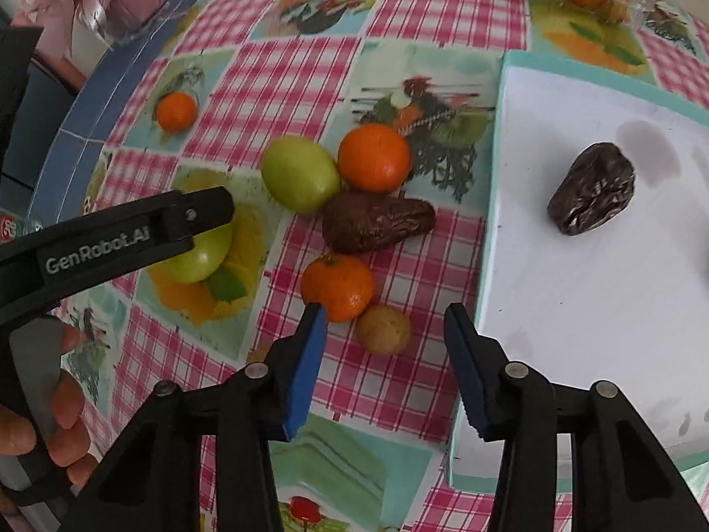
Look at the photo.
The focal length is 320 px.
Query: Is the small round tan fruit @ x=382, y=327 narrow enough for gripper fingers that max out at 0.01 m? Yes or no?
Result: No.
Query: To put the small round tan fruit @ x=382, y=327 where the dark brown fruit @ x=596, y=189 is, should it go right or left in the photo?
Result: Right.
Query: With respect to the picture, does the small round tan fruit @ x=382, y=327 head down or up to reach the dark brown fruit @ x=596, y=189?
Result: Up.
